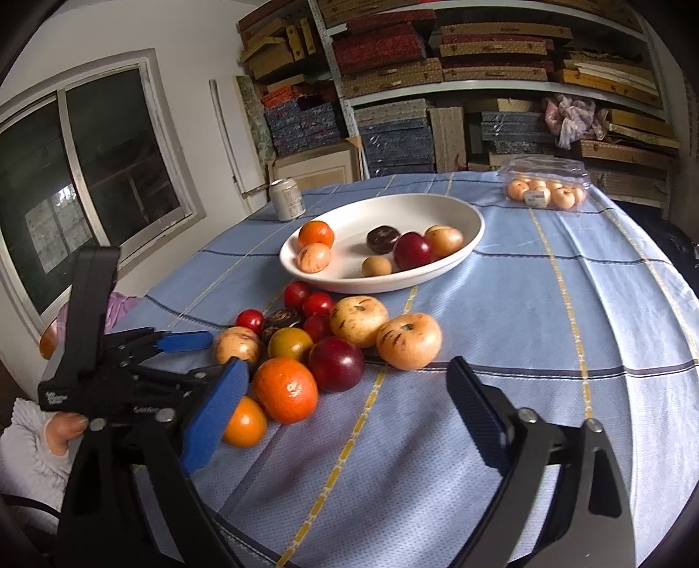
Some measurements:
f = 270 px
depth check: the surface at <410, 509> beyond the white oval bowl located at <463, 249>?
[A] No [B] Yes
[A]
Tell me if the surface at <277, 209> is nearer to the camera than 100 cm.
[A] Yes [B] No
[A]
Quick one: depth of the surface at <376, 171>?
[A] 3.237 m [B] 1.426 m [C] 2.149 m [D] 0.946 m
[B]
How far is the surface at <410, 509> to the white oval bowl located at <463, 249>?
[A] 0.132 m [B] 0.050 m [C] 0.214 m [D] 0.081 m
[C]
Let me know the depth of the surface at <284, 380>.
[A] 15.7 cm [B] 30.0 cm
[A]
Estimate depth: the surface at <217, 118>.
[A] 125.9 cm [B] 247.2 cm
[A]
